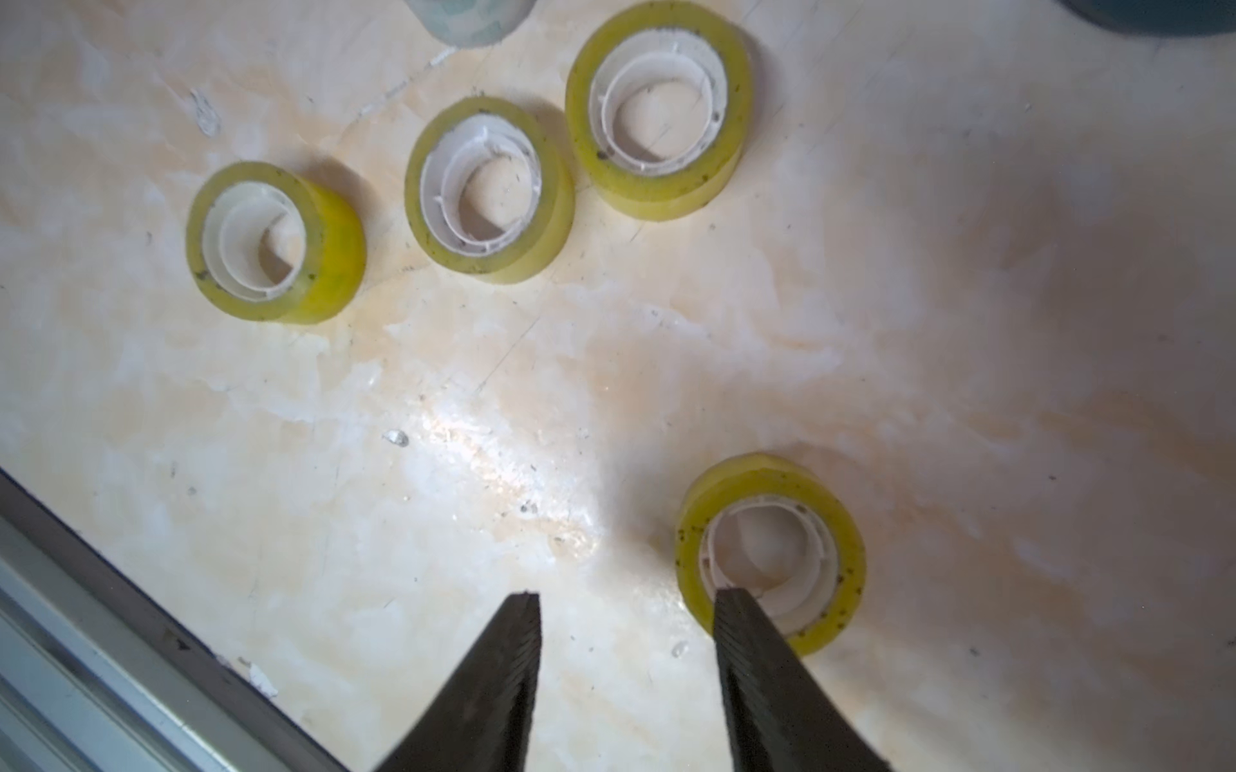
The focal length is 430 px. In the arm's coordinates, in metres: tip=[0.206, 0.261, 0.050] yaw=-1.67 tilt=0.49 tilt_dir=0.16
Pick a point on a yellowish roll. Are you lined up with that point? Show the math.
Yellowish roll: pixel (663, 41)
Going straight down, the gripper lands at: (638, 556)
Gap right in the picture ≈ 0.009 m
Gap up in the picture ≈ 0.137 m
Picture right, in the arm's axes = (cos(yaw), sin(yaw)) = (cos(-1.67), sin(-1.67)) = (-0.099, -0.995)
Picture up, in the arm's axes = (-sin(yaw), cos(yaw)) = (0.995, -0.099)
Move = gap right · picture right + gap up · picture up = 0.009 · (-0.099, -0.995) + 0.137 · (0.995, -0.099) = (0.135, -0.023) m
Goal = tip + move = (0.206, 0.261) + (0.135, -0.023) = (0.341, 0.238) m
Length of the move = √(0.135² + (-0.023)²) = 0.137 m
Lined up (within 0.02 m)? 0.137 ≥ 0.02, so no
